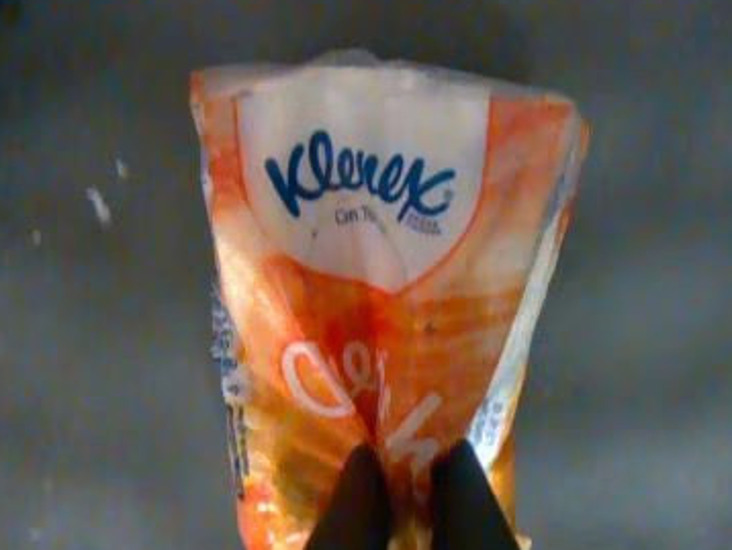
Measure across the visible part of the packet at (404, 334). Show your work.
Real size ≈ 4.5 cm
Endpoints: (213, 299), (527, 358)
Apparent size = sqrt((527 - 213)^2 + (358 - 299)^2) = 319 px
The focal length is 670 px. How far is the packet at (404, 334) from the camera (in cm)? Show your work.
Depth = focal length * real size / apparent size = 670 * 4.5 / 319 = 9.5 cm
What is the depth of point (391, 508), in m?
0.09
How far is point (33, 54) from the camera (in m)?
0.11
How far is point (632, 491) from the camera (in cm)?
11.1
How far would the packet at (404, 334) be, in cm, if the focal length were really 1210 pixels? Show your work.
Depth = focal length * real size / apparent size = 1210 * 4.5 / 319 = 17.1 cm
